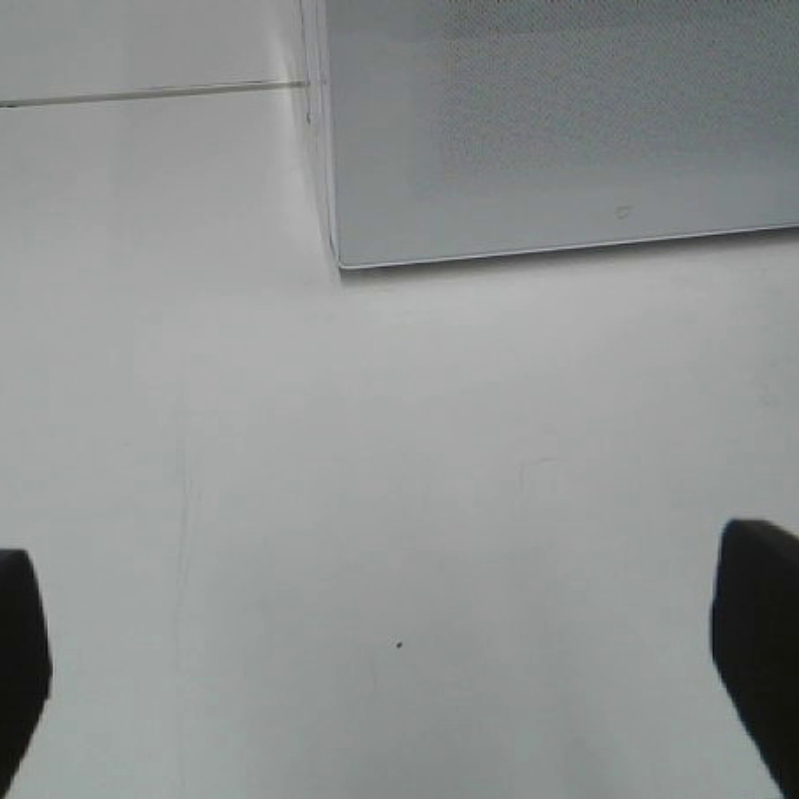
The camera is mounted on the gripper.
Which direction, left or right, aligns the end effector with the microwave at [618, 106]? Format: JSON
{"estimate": "right"}
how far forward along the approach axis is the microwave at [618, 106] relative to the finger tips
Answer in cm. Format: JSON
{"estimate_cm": 39.0}
